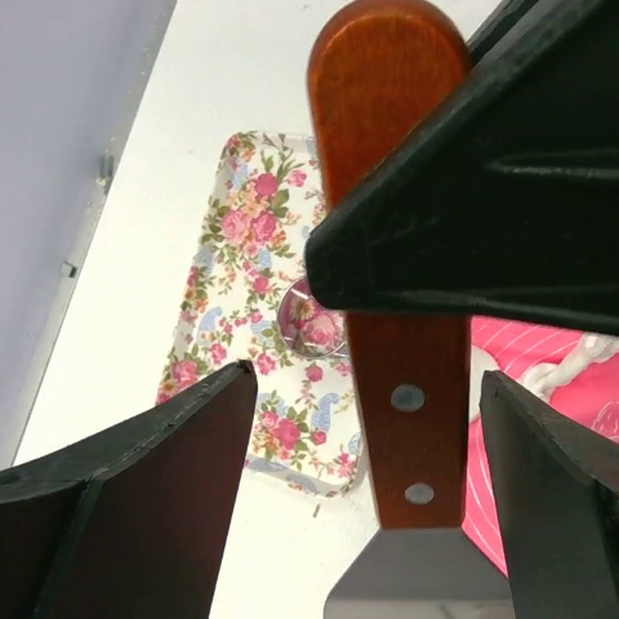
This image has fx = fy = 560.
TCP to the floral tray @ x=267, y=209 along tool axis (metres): 0.323
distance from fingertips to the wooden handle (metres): 0.088
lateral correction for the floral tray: left
